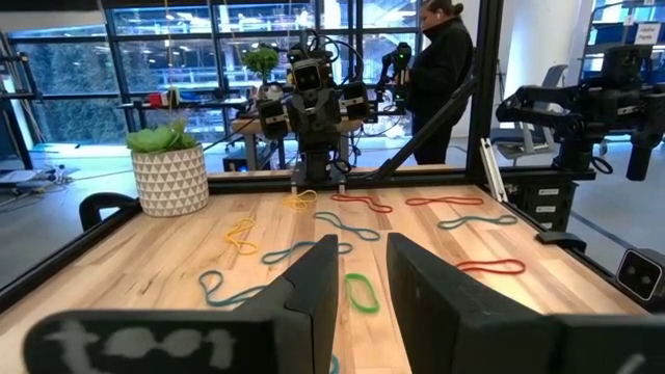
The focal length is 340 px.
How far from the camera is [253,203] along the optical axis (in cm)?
70.9

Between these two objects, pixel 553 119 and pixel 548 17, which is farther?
pixel 548 17

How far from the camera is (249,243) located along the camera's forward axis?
1.769ft

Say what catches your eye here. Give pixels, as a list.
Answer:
- person (437, 73)

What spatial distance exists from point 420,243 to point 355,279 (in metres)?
0.142

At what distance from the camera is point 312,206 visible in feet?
2.254

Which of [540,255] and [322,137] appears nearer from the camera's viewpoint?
[540,255]

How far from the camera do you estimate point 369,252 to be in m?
0.499

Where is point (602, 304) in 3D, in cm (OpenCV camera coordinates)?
(29.8, 12.8, 37.1)

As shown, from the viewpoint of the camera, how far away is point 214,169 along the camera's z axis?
2883 mm

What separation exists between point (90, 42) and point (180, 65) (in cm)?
97.6

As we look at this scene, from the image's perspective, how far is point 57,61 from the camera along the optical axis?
12.204ft

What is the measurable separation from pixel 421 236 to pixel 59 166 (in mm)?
4586

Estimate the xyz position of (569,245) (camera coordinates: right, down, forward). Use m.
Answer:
(0.351, 0.082, 0.497)

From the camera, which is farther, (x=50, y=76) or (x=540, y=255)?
(x=50, y=76)

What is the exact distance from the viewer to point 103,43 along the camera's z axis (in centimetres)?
369.7

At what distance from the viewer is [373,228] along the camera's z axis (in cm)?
58.1

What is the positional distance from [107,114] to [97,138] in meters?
0.331
